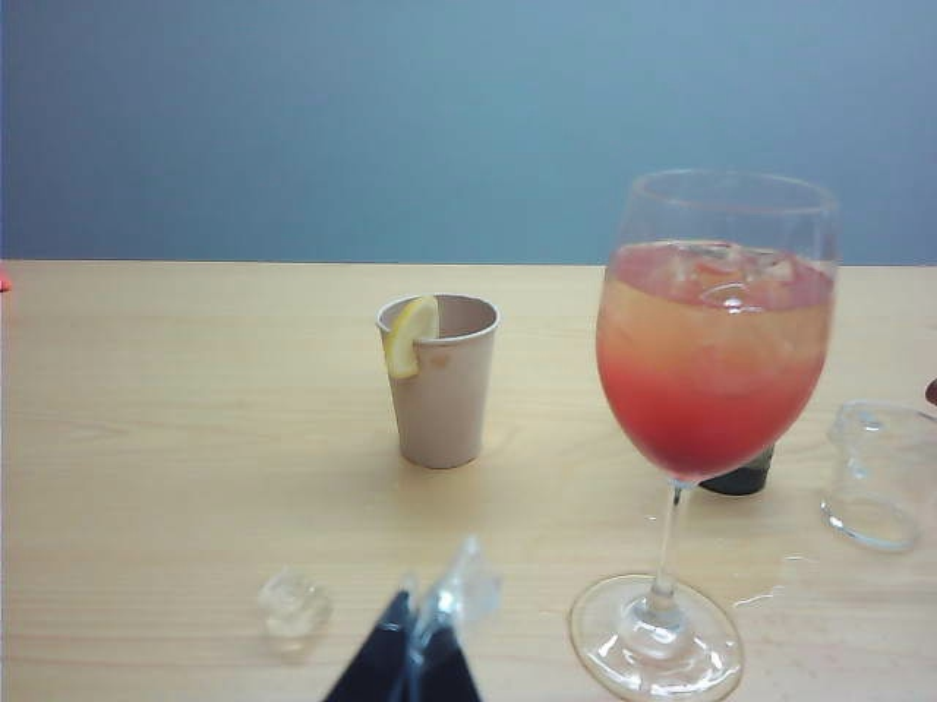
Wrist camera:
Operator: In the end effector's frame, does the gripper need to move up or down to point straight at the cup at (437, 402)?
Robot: down
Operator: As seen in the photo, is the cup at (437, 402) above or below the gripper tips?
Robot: above
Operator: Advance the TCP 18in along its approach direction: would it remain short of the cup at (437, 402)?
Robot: no
